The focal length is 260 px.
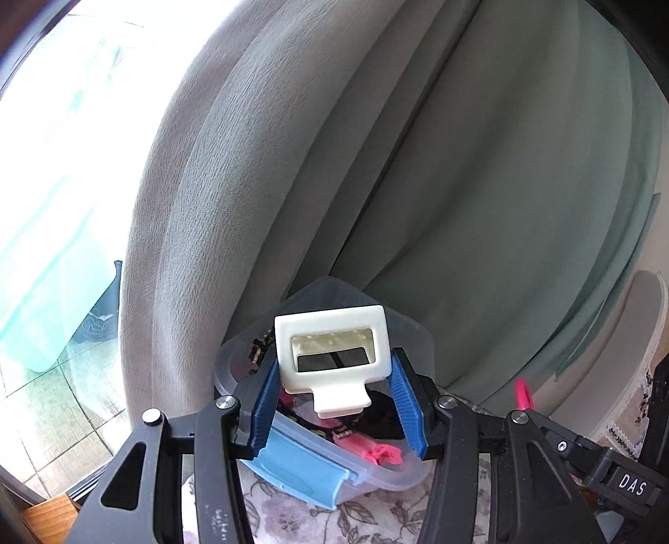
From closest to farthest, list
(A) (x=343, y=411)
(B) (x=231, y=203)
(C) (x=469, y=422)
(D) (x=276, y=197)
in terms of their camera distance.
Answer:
(C) (x=469, y=422) < (A) (x=343, y=411) < (B) (x=231, y=203) < (D) (x=276, y=197)

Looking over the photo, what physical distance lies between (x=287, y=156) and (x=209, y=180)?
0.048 m

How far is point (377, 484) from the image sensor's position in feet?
0.487

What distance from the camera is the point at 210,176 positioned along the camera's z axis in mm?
119

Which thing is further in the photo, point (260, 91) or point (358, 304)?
point (358, 304)

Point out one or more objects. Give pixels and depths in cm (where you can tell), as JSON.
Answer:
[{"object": "bright window", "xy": [51, 168]}, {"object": "cream plastic clip", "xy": [334, 351], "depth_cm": 11.2}, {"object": "clear plastic container", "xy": [388, 473]}, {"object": "blue latch", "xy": [300, 473], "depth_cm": 16.2}]

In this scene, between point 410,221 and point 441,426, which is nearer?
point 441,426

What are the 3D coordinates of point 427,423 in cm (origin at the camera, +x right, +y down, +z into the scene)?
(3.1, 4.4, 7.1)

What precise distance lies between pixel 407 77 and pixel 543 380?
705 millimetres

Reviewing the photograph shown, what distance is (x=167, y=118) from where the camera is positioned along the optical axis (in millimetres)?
102

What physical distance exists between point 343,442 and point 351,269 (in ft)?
1.090

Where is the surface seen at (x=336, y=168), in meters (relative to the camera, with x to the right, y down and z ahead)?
(0.004, -0.103, 0.208)

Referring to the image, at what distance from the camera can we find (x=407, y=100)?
318 millimetres

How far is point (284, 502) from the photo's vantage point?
0.222m

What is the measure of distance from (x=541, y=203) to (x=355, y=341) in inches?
17.82

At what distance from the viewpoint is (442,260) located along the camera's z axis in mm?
427

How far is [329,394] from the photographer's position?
0.105 m

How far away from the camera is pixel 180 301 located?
5.63 inches
